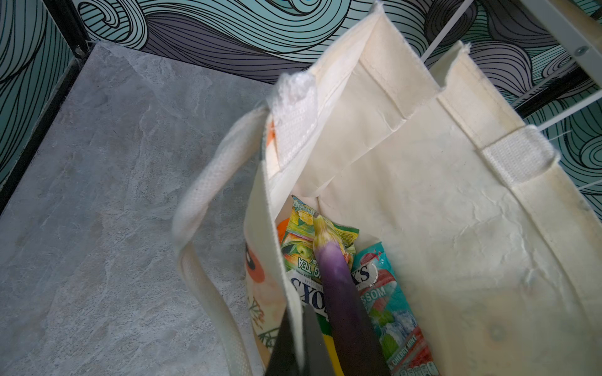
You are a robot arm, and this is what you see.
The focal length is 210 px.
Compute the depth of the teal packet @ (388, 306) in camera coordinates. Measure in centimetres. Depth: 26.3 centimetres.
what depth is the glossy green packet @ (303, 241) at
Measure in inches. Looks like 11.0 inches.
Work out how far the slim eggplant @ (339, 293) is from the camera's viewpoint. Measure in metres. It's about 0.246 metres away.
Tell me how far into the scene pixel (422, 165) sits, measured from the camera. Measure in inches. I'd say 8.8 inches.
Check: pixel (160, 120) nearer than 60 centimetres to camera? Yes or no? Yes.
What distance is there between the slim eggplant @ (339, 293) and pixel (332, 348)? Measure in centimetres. approx 5.5 centimetres
